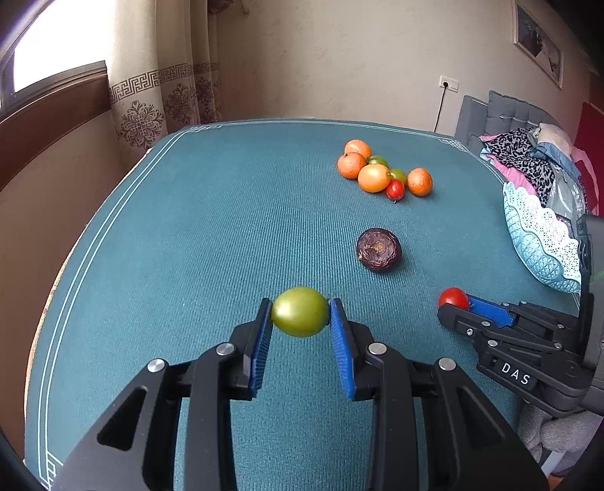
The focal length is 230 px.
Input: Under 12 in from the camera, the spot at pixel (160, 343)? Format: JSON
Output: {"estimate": true}
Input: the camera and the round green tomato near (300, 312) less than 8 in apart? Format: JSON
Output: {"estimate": true}
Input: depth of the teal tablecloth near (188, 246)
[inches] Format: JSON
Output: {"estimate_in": 8.4}
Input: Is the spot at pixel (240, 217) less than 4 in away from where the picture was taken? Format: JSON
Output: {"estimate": false}
